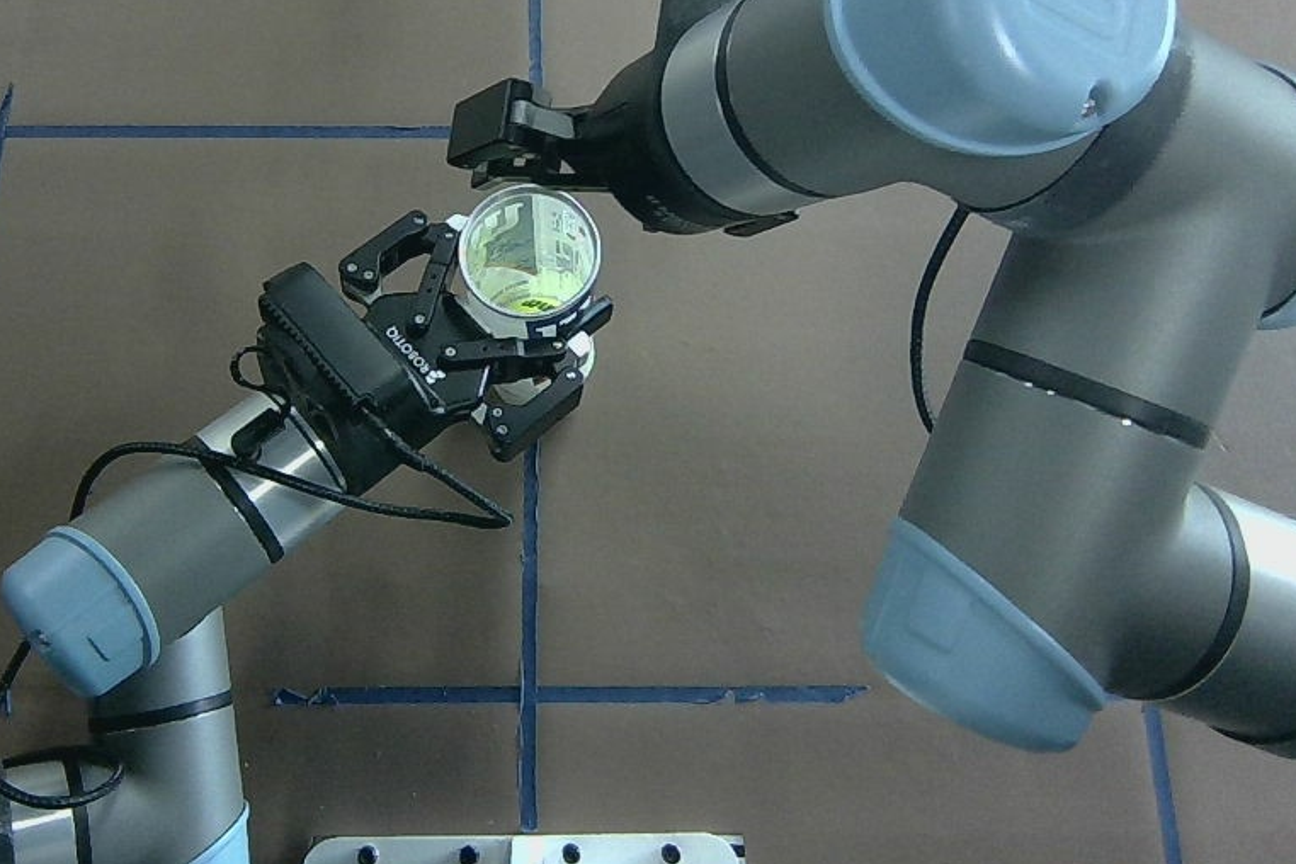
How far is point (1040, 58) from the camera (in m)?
0.29
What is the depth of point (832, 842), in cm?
72.9
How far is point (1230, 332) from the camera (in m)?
0.35
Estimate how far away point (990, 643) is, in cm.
34.5
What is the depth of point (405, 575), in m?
0.78
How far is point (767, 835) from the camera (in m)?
0.73
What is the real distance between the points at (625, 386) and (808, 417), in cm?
12.8
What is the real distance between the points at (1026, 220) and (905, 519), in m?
0.10
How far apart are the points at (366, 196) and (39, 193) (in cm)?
23.9
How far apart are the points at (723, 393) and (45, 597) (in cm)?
45.7
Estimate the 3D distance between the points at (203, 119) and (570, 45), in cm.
28.6
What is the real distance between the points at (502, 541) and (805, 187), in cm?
46.4
